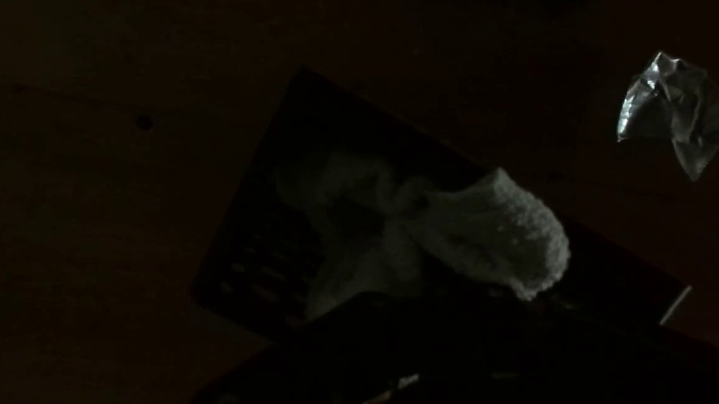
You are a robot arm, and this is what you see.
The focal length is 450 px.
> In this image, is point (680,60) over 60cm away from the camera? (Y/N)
N.
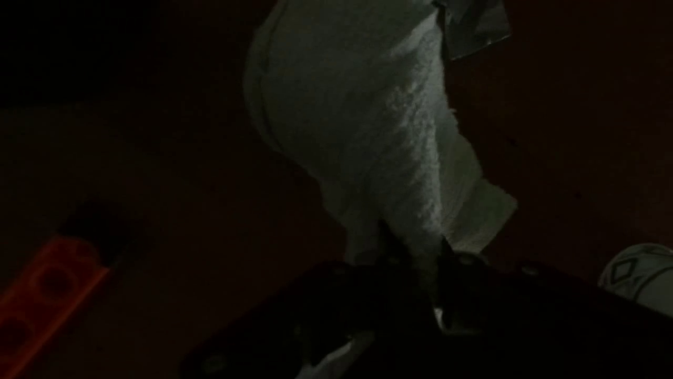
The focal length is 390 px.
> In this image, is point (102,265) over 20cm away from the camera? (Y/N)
Y.
